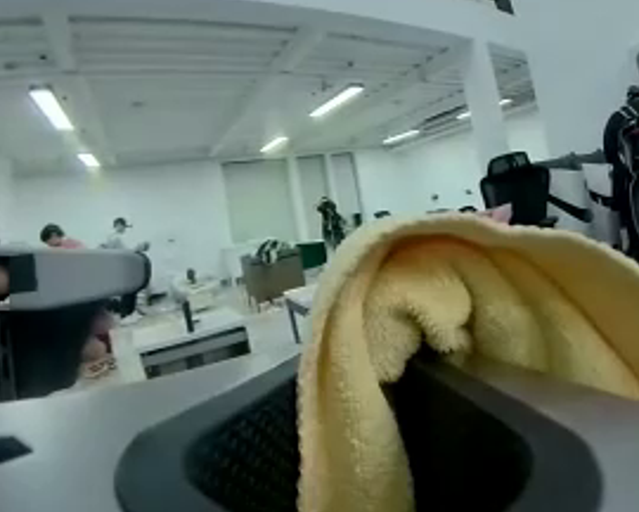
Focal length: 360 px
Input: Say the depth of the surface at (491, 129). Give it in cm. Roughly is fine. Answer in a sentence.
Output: The camera is separated from the surface at (491, 129) by 285cm.
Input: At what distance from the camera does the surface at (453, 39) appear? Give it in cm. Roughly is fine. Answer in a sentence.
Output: The surface at (453, 39) lies at roughly 269cm from the camera.
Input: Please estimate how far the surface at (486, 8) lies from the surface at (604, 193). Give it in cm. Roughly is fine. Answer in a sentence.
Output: Between the surface at (486, 8) and the surface at (604, 193), the distance is 216cm.
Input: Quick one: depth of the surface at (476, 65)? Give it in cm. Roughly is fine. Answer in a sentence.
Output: Judging by eye, the surface at (476, 65) is 278cm from the camera.
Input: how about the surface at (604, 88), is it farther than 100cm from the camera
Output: yes
